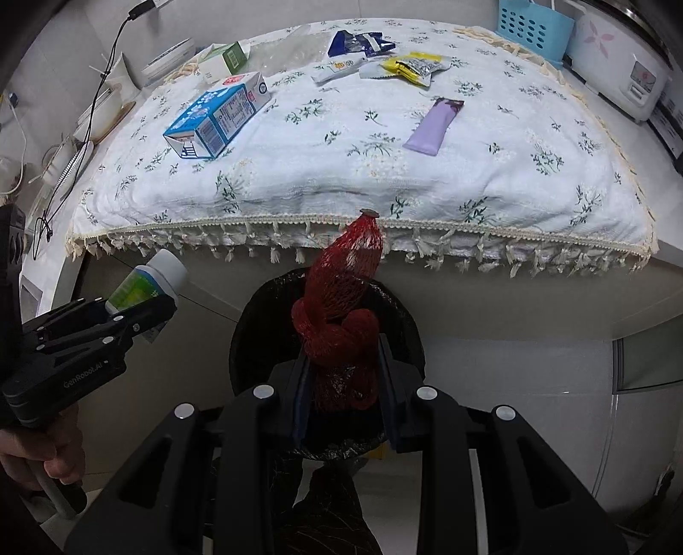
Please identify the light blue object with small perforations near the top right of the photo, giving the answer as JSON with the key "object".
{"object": "basket"}
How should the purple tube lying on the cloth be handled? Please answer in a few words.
Grip gently, without squeezing it.
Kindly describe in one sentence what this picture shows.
A gripper holds a red mesh bag over a black-lined bin, while a second gripper at the left holds a white-capped bottle and assorted packages lie on a floral cloth above.
camera to the spot at pixel (461, 180) longer than camera to the bin at (255, 324)? Yes or no?
no
